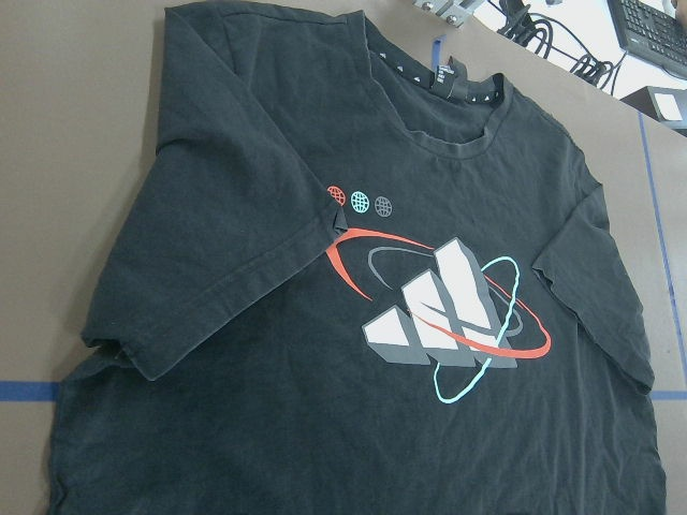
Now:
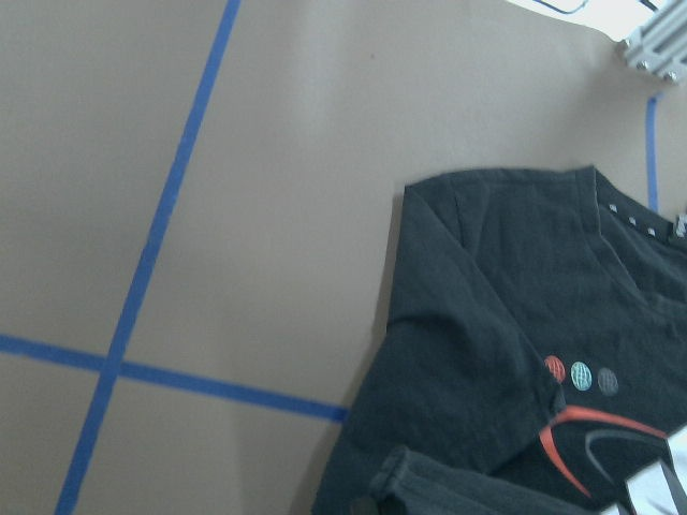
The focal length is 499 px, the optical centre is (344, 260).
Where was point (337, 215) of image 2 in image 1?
[104, 159]
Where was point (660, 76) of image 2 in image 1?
[443, 19]
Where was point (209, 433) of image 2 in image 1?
out of view
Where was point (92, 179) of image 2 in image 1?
out of view
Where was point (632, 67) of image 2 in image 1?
[419, 6]
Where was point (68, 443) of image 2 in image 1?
out of view
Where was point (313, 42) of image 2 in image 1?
out of view
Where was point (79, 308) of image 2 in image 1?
out of view
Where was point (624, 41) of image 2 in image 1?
out of view
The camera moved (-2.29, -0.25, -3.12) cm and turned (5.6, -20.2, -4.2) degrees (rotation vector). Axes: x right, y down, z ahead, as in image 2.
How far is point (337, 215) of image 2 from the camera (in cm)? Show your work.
In image 1: (104, 159)
Lens distortion: small
Corrected for the turn = (104, 159) rotated by (-5.6, 20.2, 4.2) degrees = (303, 207)
Disparity in x = 303 - 337 = -34 px
Pixels from centre = 303 - 344 = -41 px
Depth = (focal length * move right - pixels from centre * move ahead) / disparity = (499 * (-2.29) - (-41) * (-3.12)) / (-34) = (-1142.71 - 127.92) / (-34) = -1270.63 / (-34) = 37.4 cm
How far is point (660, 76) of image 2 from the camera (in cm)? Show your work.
In image 1: (443, 19)
Lens distortion: small
Corrected for the turn = (443, 19) rotated by (-5.6, 20.2, 4.2) degrees = (658, 61)
Disparity in y = 61 - 76 = -15 px
Pixels from centre = 61 - 260 = -199 px
Depth = (focal length * move down - pixels from centre * move ahead) / disparity = (499 * (-0.25) - (-199) * (-3.12)) / (-15) = (-124.75 - 620.88) / (-15) = -745.63 / (-15) = 49.7 cm
